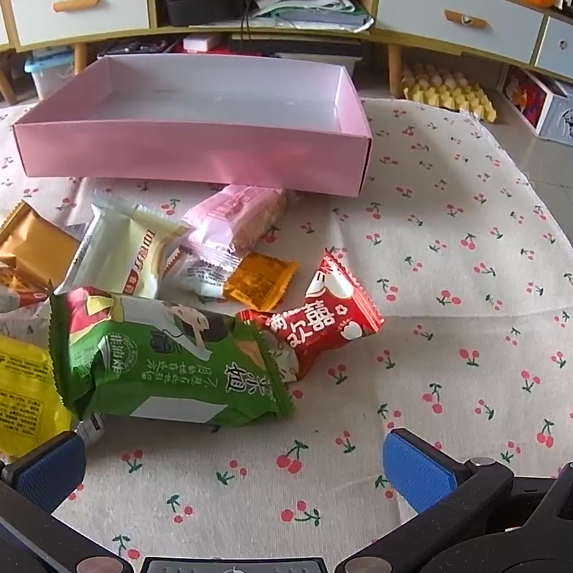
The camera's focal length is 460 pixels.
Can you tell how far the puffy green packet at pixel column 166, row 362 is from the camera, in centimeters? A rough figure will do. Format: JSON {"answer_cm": 17}
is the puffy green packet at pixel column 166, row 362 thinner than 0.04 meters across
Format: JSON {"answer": false}
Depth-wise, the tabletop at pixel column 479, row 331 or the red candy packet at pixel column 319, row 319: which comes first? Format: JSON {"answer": "red candy packet"}
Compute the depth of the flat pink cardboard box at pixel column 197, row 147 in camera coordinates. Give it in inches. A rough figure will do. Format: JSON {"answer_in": 11}
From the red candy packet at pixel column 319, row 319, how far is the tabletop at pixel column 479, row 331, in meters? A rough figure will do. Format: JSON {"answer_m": 0.12}
